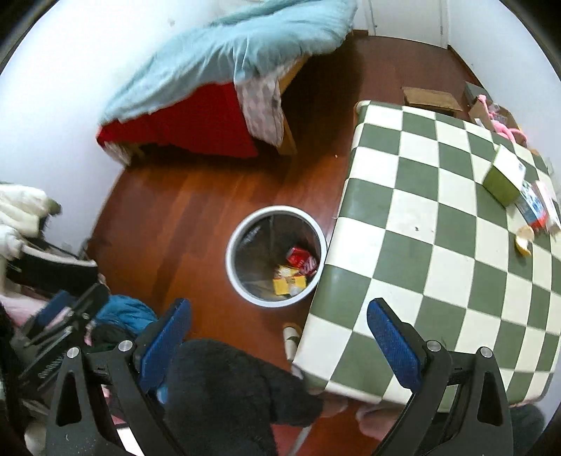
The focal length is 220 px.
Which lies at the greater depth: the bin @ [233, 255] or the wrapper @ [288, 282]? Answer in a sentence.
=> Comparing how far the bin @ [233, 255] and the wrapper @ [288, 282] are from the camera, the farther is the wrapper.
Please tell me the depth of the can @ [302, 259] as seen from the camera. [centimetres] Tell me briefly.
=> Measured from the camera, the can @ [302, 259] is 67.4 centimeters away.
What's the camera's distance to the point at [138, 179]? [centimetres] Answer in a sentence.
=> Along the camera's viewing axis, the point at [138, 179] is 138.6 centimeters out.
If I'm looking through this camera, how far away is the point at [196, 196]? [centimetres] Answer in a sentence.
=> The camera is separated from the point at [196, 196] by 108.2 centimeters.
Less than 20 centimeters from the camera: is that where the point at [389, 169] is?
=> No.
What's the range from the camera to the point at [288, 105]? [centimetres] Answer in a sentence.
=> From the look of it, the point at [288, 105] is 115.1 centimeters from the camera.
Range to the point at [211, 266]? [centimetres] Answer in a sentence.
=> The range from the camera to the point at [211, 266] is 89.5 centimeters.
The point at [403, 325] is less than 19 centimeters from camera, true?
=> Yes.
